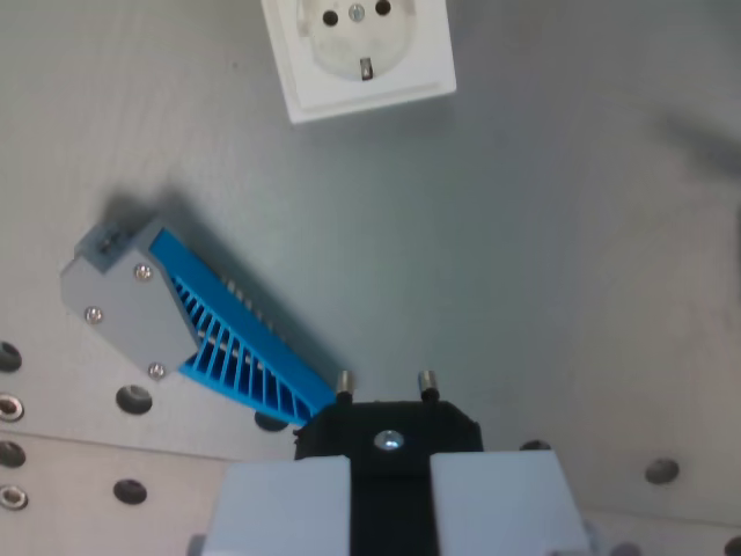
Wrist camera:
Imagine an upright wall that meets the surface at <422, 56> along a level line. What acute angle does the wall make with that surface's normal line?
about 4°
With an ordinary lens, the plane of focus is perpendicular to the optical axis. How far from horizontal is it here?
about 26°
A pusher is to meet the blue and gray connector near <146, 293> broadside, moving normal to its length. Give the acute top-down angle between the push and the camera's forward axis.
about 51°
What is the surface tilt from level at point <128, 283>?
about 1°
